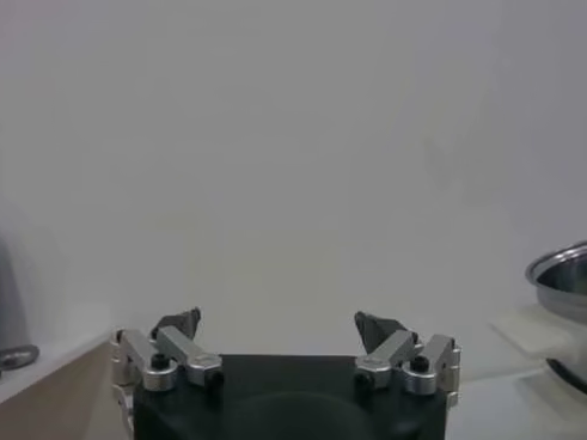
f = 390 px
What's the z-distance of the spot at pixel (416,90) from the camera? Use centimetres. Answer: 62.9 centimetres, roughly.
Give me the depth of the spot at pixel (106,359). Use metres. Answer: About 0.709 metres from the camera.
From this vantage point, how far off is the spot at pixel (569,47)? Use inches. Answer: It's 23.8 inches away.
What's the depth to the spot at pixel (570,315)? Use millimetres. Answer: Depth: 290 millimetres.
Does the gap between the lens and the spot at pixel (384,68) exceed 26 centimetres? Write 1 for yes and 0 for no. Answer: 1
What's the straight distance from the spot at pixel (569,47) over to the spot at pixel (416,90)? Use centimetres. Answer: They're about 21.9 centimetres apart.
